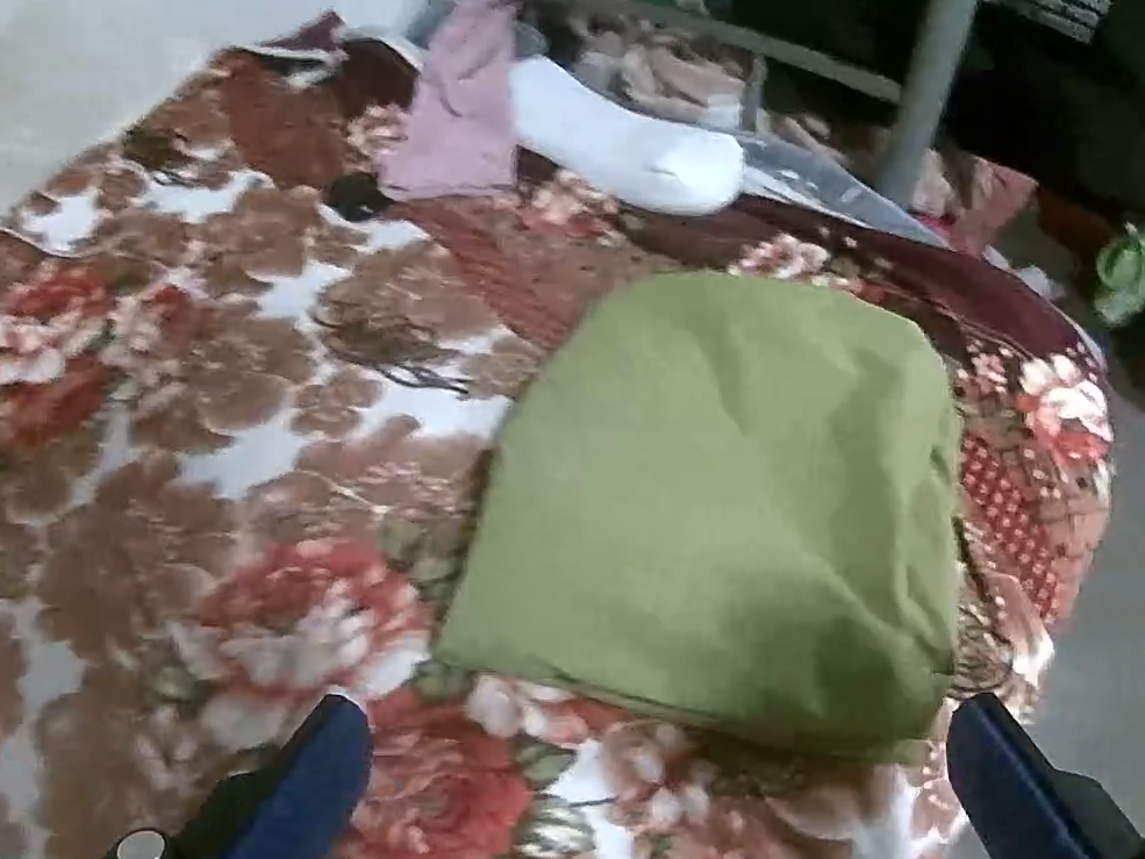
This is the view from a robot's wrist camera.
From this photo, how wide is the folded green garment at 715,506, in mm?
323 mm

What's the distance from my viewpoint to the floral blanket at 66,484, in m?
0.492 m

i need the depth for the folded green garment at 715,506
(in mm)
464 mm

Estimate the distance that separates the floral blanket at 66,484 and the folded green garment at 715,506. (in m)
0.576 m

